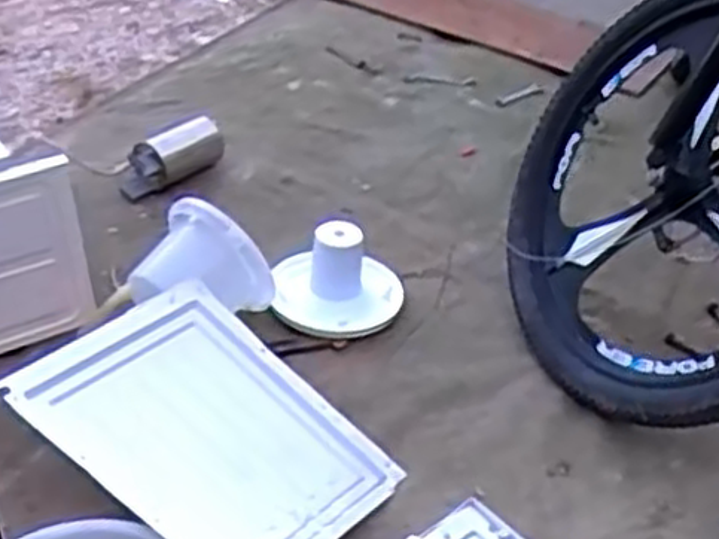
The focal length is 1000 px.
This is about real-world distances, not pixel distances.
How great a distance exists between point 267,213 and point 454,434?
53.0cm

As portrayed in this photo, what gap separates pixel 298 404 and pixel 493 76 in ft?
3.028

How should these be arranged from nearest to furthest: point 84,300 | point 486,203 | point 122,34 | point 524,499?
point 524,499 → point 84,300 → point 486,203 → point 122,34

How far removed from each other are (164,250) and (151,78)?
760 millimetres

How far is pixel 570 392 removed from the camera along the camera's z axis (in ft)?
3.984

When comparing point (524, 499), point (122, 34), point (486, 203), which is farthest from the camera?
point (122, 34)

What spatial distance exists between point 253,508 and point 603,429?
1.413 ft

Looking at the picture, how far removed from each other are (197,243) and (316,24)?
87.5cm

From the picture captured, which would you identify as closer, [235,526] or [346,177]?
[235,526]

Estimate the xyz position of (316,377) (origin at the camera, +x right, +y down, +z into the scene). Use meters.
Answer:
(-0.052, 0.131, 1.209)

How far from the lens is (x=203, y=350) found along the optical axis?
3.828ft

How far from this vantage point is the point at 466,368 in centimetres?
126.8

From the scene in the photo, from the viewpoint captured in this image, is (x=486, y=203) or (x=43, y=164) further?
(x=486, y=203)

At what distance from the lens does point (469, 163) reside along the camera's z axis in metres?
1.619

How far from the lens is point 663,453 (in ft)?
3.684

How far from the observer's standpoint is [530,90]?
1.798 m

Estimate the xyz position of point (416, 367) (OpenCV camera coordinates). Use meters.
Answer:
(0.072, 0.124, 1.263)

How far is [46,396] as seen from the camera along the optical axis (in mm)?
1041

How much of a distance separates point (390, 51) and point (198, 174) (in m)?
0.520

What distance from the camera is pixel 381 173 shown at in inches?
63.94

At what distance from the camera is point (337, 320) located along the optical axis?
1.308 metres

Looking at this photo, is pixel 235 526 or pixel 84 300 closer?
pixel 235 526

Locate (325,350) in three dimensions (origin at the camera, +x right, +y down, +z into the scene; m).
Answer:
(-0.043, 0.103, 1.267)
